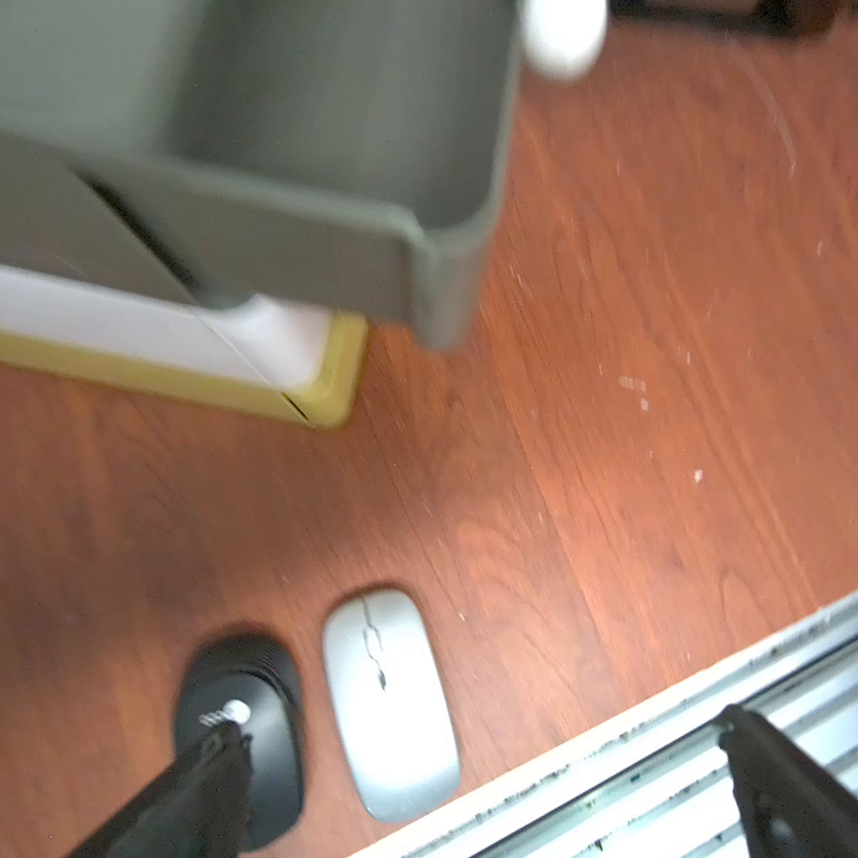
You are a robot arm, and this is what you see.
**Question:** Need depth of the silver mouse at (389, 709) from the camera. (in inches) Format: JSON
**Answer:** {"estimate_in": 10.1}

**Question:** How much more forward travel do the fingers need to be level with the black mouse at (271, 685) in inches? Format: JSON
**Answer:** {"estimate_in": 4.3}

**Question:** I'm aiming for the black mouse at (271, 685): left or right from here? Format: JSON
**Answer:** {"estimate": "left"}

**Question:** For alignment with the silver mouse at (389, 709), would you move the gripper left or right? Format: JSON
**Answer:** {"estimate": "left"}

